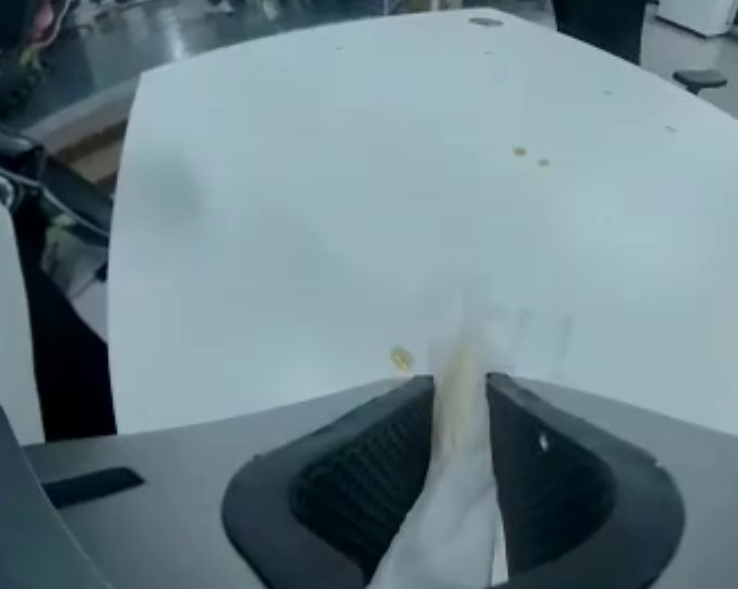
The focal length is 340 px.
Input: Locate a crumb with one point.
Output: (x=400, y=359)
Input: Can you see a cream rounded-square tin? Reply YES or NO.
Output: NO
